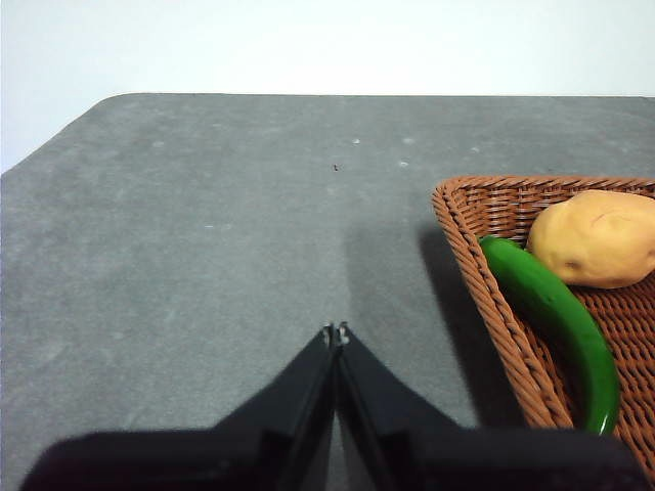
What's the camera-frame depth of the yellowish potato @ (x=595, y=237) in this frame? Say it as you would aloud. twenty-eight centimetres
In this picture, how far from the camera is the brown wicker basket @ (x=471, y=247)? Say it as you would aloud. twenty-seven centimetres
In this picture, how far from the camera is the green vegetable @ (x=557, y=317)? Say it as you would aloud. twenty-six centimetres
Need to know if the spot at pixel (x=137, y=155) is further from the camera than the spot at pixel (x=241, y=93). no
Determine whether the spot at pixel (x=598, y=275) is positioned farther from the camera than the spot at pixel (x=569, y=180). no
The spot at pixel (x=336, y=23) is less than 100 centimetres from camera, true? yes
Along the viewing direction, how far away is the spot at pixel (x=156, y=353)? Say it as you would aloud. twenty-eight centimetres
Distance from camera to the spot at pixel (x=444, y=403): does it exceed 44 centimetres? no
